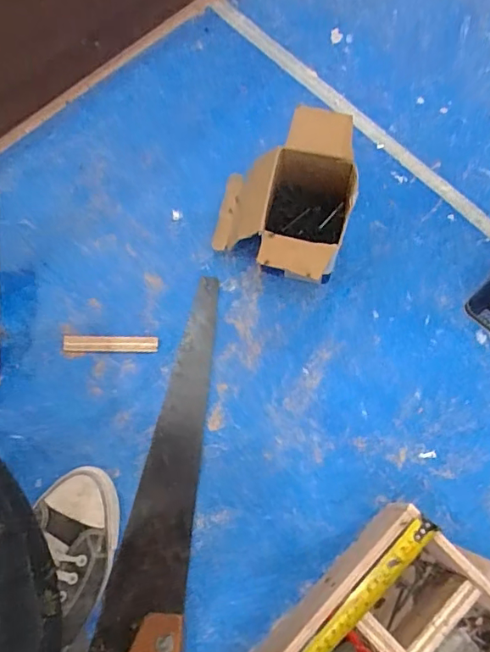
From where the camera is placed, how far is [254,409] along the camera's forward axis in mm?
622

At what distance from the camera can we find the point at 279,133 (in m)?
0.704

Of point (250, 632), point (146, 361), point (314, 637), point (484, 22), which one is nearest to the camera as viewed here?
point (314, 637)

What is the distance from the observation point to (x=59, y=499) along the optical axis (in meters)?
0.567

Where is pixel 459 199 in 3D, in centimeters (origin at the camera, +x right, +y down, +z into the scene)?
(29.0, -17.1, 69.5)

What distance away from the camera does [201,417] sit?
0.624 metres

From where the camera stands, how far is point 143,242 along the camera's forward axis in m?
0.699

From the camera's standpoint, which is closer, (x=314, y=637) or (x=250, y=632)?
(x=314, y=637)

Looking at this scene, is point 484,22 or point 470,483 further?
point 484,22

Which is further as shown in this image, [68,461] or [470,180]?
[470,180]

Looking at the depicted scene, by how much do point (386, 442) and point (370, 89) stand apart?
1.652 ft

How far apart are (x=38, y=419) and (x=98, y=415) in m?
0.071

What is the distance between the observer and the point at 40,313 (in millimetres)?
666

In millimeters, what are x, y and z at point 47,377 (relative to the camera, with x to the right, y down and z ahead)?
(-245, 64, 640)

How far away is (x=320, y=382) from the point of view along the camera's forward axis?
631mm

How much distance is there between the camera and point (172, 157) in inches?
29.53

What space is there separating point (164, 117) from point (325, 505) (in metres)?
0.580

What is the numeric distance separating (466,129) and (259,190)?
1.095 ft

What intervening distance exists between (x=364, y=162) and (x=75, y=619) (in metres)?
0.654

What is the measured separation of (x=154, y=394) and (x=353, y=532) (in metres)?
0.282

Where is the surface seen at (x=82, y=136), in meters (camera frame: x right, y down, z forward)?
(-0.232, -0.270, 0.735)

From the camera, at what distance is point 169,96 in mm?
763

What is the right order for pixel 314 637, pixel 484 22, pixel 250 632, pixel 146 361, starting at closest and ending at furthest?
pixel 314 637 → pixel 250 632 → pixel 146 361 → pixel 484 22
